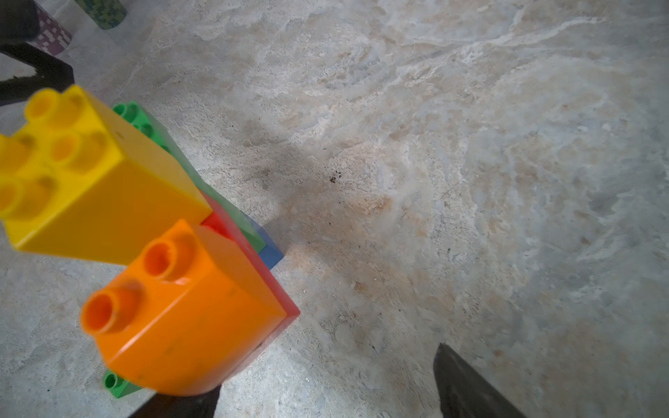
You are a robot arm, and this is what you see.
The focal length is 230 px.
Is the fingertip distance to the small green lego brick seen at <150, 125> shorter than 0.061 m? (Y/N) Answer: N.
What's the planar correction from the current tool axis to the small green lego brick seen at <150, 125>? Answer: Left by 0.075 m / up by 0.077 m.
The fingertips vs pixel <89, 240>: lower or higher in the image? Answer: Lower.
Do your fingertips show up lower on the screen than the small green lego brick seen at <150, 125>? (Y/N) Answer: Y.
